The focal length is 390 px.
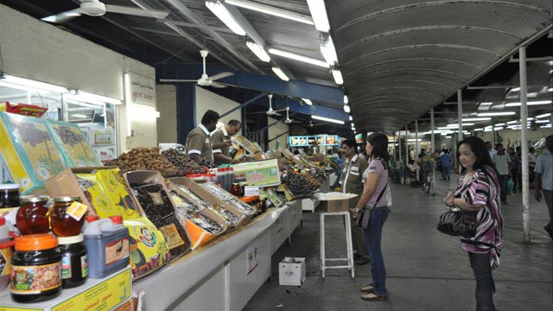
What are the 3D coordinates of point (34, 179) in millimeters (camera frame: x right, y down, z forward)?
(-1093, 107, 1774)

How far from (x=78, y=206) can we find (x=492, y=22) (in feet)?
19.3

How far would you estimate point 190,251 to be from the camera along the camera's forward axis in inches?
93.0

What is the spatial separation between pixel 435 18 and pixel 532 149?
12592 mm

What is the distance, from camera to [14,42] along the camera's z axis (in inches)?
247

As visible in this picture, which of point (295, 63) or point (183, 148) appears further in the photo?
point (295, 63)

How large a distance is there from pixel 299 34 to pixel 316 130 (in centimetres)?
3025

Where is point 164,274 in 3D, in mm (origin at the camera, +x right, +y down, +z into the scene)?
(-532, 565, 1872)

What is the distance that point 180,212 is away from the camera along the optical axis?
2.51 metres

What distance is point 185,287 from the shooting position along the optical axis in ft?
6.63

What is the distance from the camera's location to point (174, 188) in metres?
2.87

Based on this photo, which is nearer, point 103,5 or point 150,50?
point 103,5

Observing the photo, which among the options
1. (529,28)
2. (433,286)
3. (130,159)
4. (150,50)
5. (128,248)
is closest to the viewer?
(128,248)

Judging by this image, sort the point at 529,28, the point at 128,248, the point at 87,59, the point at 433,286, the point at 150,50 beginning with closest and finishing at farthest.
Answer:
the point at 128,248
the point at 433,286
the point at 529,28
the point at 87,59
the point at 150,50

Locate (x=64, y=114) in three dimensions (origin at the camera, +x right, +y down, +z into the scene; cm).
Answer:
(-419, -81, 777)

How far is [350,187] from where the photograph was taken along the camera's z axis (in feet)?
17.9

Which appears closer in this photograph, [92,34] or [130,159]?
[130,159]

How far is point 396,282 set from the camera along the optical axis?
452 centimetres

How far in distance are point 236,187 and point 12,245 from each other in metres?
2.97

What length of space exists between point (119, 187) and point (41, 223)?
84cm

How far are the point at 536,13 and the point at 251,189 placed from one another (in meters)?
4.22

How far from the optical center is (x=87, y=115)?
8.91m

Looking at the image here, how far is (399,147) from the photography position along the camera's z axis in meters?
24.4
